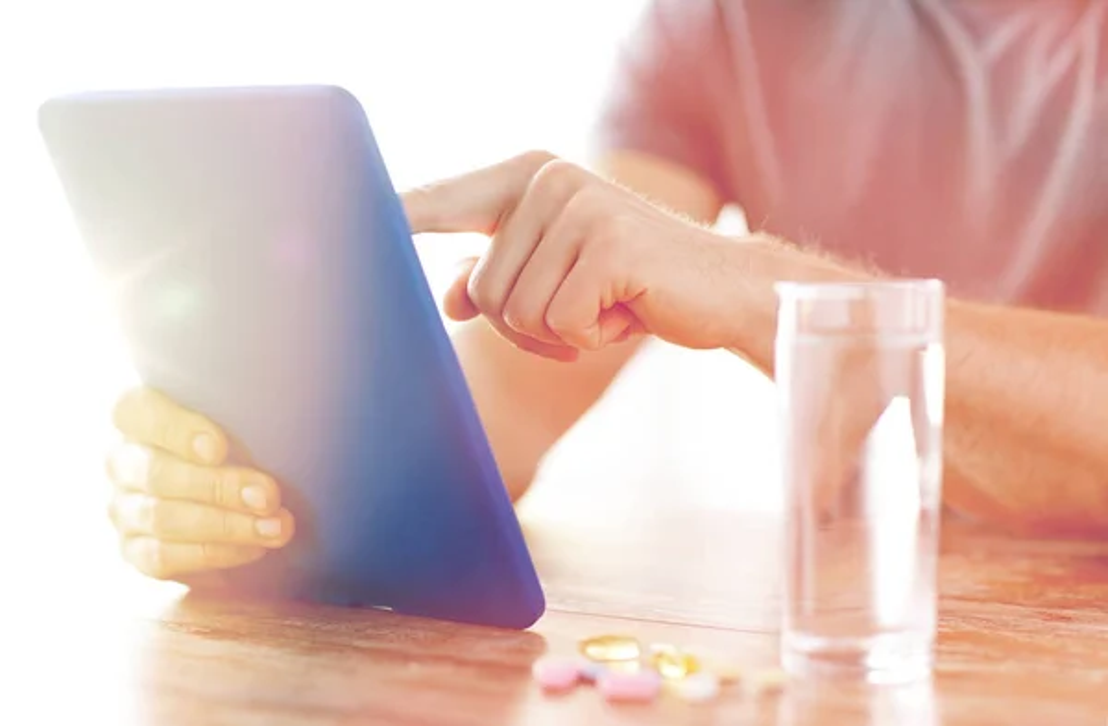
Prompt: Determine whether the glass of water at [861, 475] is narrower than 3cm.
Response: No

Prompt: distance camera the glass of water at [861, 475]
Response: The glass of water at [861, 475] appears at a camera distance of 66.0cm.

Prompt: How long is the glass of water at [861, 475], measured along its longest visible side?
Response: The longest side of the glass of water at [861, 475] is approximately 12.8cm.

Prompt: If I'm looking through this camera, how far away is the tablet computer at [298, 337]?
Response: The tablet computer at [298, 337] has a depth from the camera of 70.0cm.

